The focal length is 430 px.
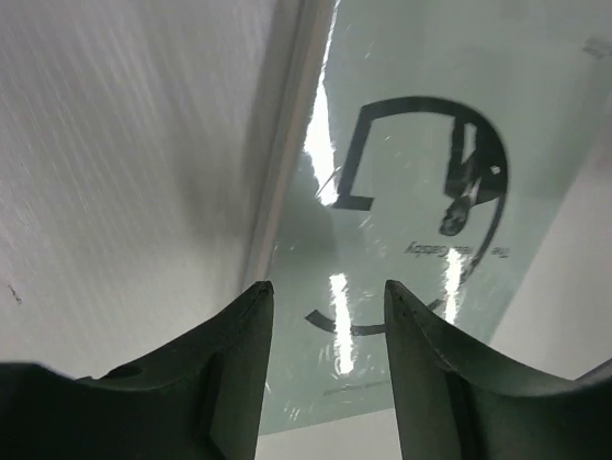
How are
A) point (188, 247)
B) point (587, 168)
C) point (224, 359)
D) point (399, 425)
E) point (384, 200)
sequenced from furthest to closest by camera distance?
1. point (587, 168)
2. point (384, 200)
3. point (188, 247)
4. point (399, 425)
5. point (224, 359)

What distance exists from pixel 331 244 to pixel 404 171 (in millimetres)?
45

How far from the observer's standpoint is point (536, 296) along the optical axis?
0.941 ft

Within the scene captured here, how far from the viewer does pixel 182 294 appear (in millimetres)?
171

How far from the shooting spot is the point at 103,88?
0.128 meters

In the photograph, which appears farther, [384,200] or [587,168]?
[587,168]

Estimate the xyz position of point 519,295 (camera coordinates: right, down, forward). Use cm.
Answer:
(14.2, 4.4, 27.7)

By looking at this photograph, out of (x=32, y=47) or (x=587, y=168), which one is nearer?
(x=32, y=47)

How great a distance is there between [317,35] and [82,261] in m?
0.111

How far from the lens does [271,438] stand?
0.237 metres

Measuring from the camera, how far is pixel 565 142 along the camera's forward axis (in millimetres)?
224

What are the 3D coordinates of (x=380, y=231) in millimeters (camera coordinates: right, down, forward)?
(34, 1, 195)

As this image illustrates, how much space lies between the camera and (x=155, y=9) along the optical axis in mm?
124

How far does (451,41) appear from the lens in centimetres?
16.7

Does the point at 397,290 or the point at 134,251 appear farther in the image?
the point at 134,251

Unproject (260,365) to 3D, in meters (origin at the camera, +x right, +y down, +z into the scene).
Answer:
(-0.013, 0.038, 0.122)

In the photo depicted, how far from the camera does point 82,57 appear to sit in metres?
0.122

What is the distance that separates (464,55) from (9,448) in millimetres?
186

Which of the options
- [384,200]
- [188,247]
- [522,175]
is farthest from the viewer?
[522,175]

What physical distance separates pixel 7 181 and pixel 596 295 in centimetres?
37.9

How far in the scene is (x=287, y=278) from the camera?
18.6 centimetres

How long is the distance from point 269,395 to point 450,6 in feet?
0.627

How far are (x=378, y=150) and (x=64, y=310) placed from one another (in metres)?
0.132
